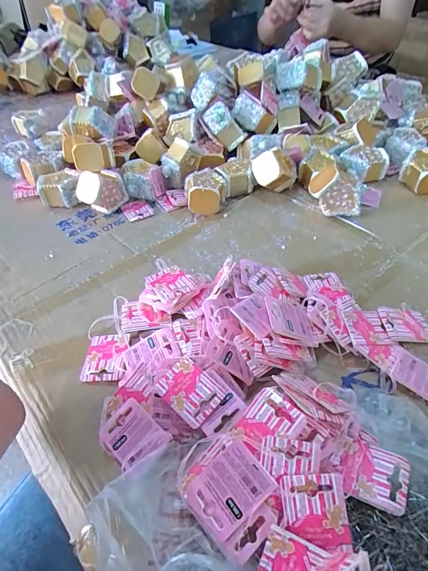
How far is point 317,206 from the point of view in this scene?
601 mm

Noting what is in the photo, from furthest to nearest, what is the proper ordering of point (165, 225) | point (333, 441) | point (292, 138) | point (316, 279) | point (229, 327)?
point (292, 138), point (165, 225), point (316, 279), point (229, 327), point (333, 441)

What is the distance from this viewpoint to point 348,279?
1.561 feet

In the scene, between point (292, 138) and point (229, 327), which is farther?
point (292, 138)

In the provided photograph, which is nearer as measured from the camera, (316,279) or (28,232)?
(316,279)

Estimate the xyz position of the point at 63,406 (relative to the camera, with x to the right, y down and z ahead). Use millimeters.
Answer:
(-157, 126, 363)

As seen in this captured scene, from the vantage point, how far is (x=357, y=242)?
0.525 m

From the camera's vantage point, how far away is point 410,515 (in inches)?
10.21

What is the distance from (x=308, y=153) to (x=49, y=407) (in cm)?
56.7

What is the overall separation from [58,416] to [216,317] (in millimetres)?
191

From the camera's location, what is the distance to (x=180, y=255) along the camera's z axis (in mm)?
521

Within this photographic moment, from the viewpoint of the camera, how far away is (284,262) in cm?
50.3

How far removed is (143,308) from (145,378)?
0.105 m

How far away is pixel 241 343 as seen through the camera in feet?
1.158

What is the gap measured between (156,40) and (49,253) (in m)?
0.811

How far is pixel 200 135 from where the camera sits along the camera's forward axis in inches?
27.55

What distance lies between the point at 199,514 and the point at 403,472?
0.167 metres

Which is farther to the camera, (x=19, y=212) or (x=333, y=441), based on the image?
(x=19, y=212)

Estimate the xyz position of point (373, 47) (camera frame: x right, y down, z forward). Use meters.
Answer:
(0.512, -0.762, 1.120)

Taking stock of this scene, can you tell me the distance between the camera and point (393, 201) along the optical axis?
1.989 ft

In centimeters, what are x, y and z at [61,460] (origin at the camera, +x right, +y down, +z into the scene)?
(-14.4, 16.5, 33.0)

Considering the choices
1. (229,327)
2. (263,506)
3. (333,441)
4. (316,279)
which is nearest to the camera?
(263,506)

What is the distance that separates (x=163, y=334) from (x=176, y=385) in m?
0.071
